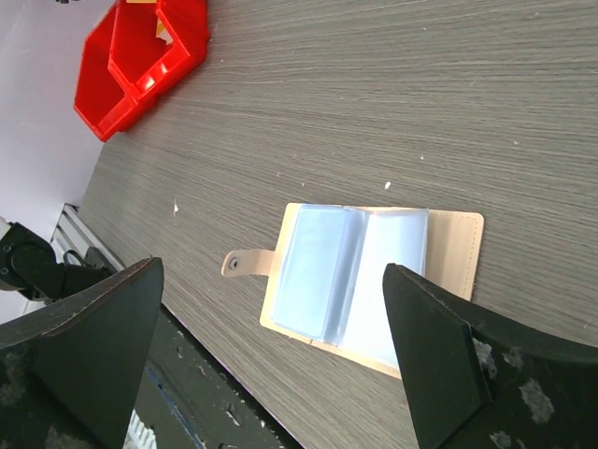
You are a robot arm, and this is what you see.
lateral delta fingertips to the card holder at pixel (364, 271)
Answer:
right 0.061 metres
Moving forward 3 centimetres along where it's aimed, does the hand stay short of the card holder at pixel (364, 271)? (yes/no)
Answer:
yes
